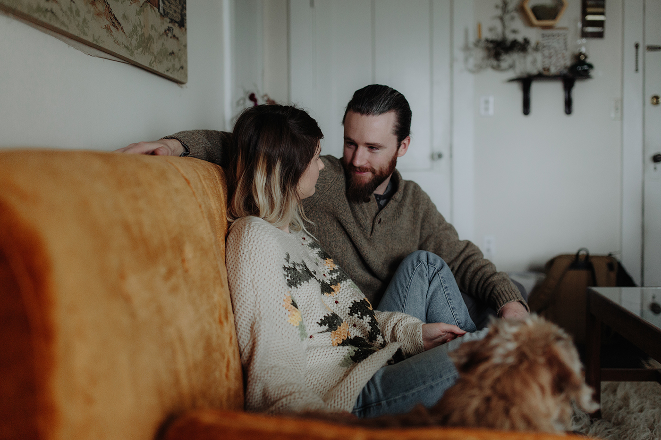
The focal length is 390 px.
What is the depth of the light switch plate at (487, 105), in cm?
273.6
